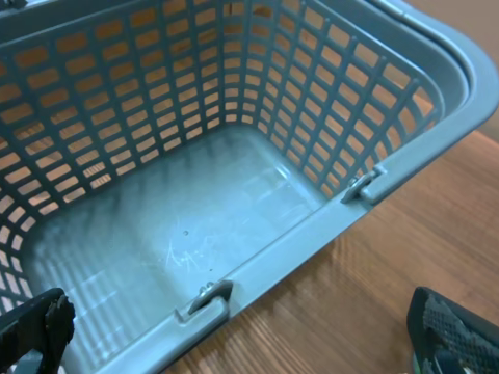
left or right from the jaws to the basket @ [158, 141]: Left.
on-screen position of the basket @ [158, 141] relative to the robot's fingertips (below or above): Above.
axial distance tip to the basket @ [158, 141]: 14.2 inches.
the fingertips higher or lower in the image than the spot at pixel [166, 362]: Higher.
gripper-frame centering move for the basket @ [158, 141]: Left by 4.3 inches, then down by 2.8 inches.
